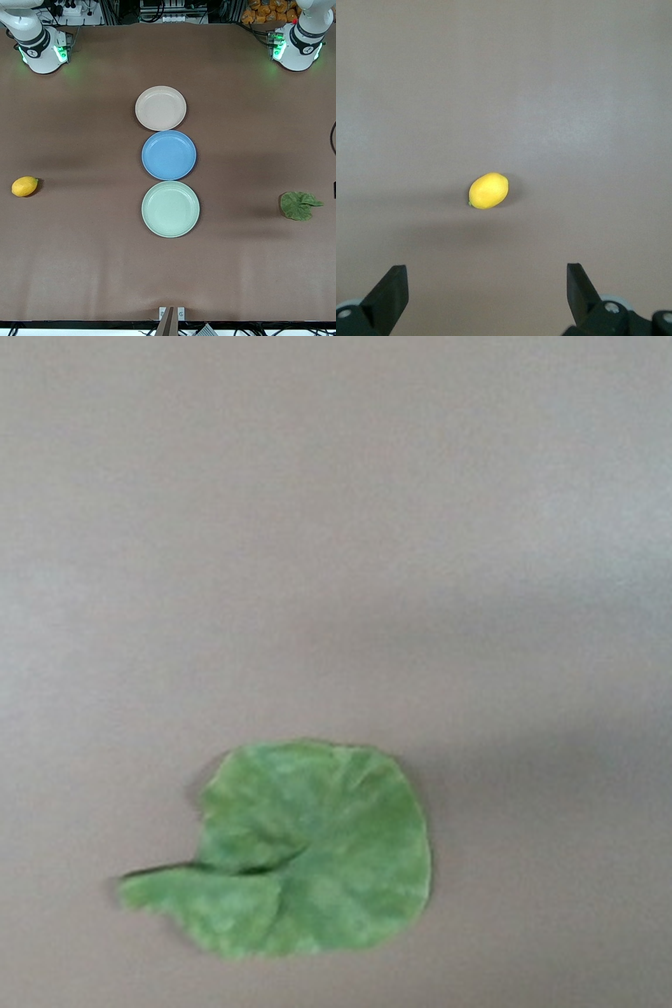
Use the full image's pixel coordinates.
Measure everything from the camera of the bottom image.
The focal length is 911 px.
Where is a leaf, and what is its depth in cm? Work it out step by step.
Pixel: (289, 880)
Edge pixels: (262, 745), (280, 955)
Apparent span = sqrt((280 - 262)^2 + (955 - 745)^2) = 211 px
Real span: about 10.2 cm
Depth = focal length * real span / apparent span = 911 * 10.2 / 211 = 44.0 cm
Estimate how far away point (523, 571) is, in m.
0.428
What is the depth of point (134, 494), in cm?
42.3
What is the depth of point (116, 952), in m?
0.439
